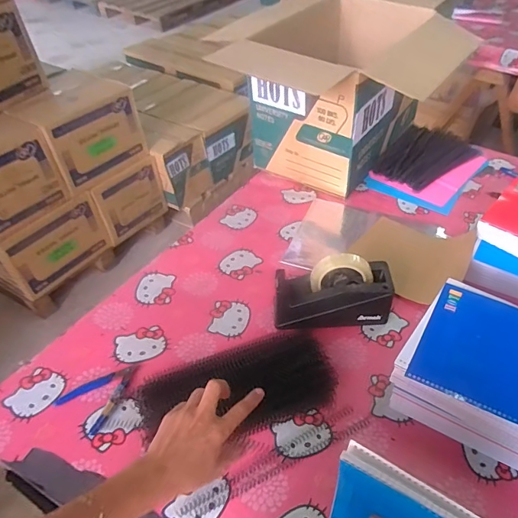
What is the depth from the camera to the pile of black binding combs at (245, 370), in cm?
66.3
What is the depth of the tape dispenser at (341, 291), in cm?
74.5
